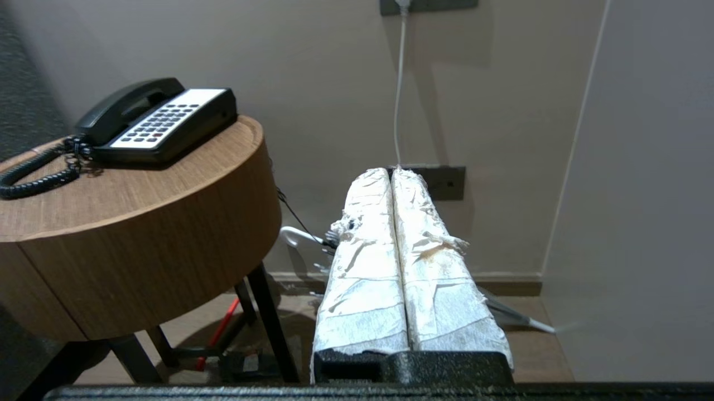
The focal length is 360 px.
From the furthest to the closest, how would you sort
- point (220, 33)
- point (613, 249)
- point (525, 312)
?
point (525, 312) → point (220, 33) → point (613, 249)

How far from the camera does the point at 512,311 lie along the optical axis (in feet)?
2.897

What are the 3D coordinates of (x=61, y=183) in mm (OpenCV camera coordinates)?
(-391, -25, 466)

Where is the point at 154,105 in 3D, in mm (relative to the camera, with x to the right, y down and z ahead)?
(-332, -158, 579)

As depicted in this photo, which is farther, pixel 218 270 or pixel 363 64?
pixel 363 64

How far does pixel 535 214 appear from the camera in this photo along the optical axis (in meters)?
0.847

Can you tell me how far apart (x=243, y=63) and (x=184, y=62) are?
0.416 feet

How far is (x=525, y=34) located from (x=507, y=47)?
3.5cm

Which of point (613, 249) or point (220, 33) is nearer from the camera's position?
point (613, 249)

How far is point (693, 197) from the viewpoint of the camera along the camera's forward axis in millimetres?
430

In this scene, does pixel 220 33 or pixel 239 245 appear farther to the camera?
pixel 220 33

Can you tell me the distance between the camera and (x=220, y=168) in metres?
0.478

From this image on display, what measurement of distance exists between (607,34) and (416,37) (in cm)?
32.4

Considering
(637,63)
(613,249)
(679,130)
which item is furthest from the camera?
(613,249)

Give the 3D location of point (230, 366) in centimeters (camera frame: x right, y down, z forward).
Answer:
(-30.6, 39.2, 85.0)

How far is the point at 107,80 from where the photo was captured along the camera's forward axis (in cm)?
77.8

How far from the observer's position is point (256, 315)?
3.275 feet

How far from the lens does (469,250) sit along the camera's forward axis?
3.068 ft

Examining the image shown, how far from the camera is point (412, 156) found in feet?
2.615

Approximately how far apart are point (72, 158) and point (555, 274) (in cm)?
97.3

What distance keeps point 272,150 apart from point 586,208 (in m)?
0.671

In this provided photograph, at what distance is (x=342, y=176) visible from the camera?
845 millimetres

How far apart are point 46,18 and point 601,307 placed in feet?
3.986
